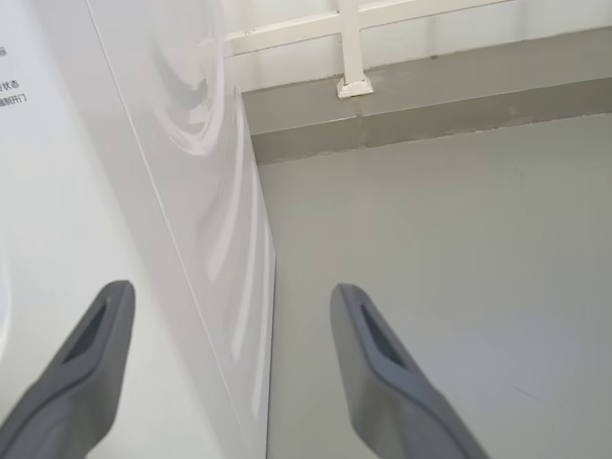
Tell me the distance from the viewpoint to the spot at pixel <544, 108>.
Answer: 39.3 in
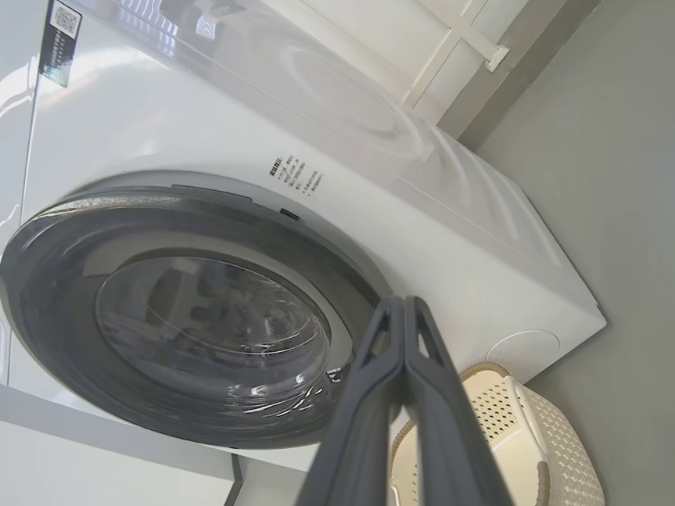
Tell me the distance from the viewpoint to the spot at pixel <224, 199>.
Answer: 14.0 in
